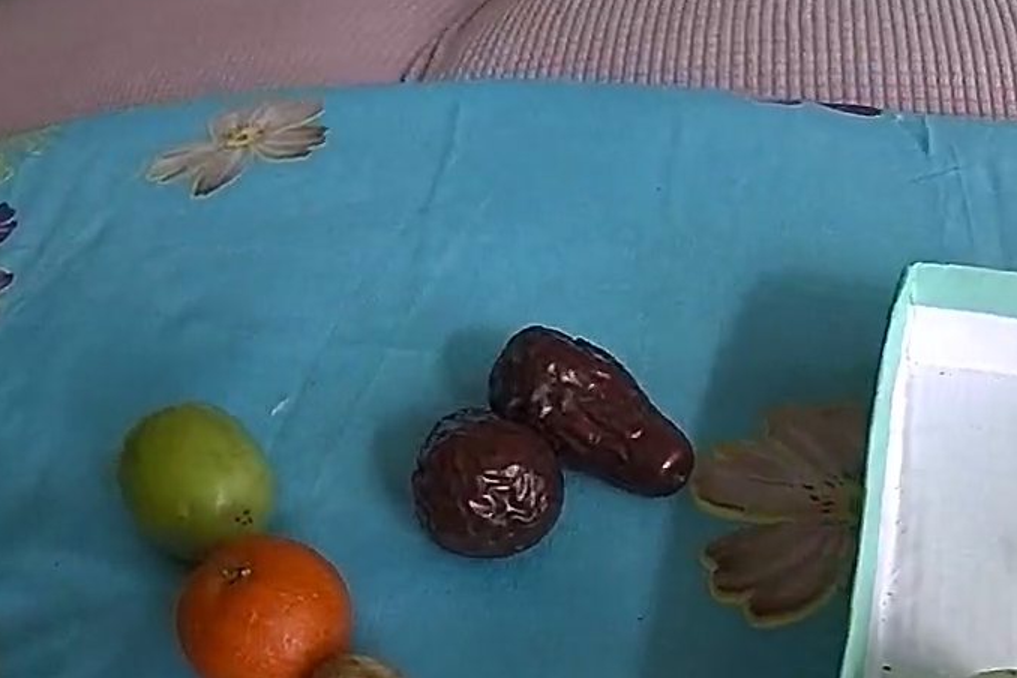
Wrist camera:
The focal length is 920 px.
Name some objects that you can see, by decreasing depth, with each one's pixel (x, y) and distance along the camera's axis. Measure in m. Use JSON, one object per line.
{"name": "dark red dried date", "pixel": [573, 392], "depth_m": 0.218}
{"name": "dark red dried date", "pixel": [485, 485], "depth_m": 0.201}

